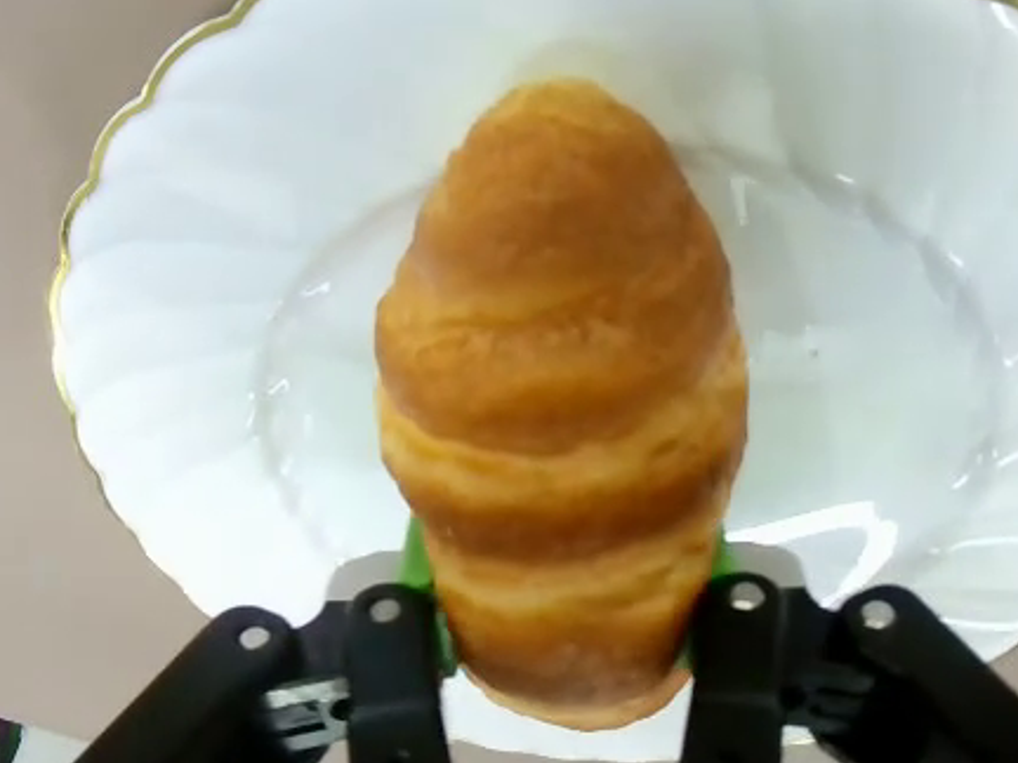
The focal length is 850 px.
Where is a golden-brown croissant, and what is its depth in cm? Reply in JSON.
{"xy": [562, 373], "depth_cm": 9.3}
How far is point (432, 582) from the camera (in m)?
0.112
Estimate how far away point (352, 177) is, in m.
0.120
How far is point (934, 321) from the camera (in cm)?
12.6
